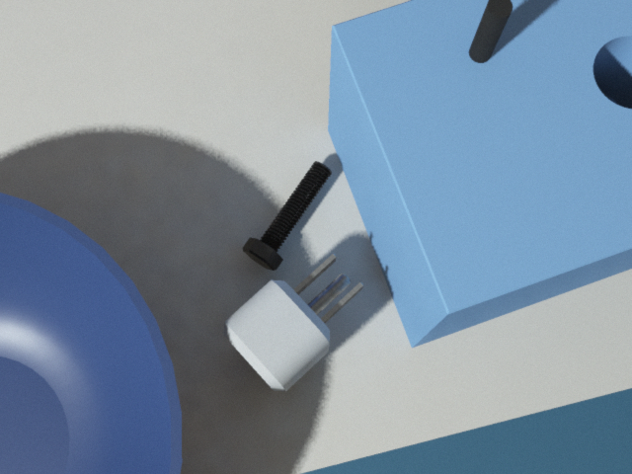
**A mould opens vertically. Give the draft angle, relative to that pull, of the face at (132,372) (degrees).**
35°.

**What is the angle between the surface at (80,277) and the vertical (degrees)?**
29°.

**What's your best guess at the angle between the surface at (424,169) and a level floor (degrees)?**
0°.

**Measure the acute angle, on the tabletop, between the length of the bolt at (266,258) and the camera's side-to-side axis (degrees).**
56°.

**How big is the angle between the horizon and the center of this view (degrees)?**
75°.

